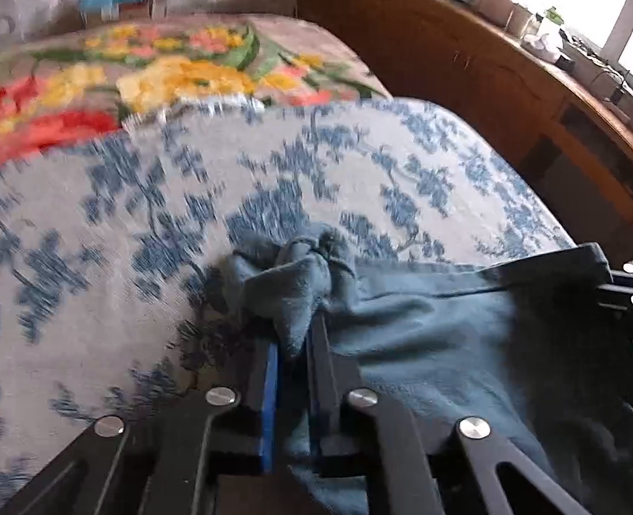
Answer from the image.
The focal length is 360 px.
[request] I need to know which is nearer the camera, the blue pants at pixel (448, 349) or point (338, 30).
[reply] the blue pants at pixel (448, 349)
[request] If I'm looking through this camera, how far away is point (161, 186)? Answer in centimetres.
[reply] ~16.9 centimetres
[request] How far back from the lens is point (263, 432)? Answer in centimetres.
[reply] ~7.2 centimetres
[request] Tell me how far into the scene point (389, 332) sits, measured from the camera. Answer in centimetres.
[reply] ~14.5 centimetres
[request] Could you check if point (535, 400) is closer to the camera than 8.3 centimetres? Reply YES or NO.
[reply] NO
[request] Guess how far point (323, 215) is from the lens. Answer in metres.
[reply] ~0.184 metres
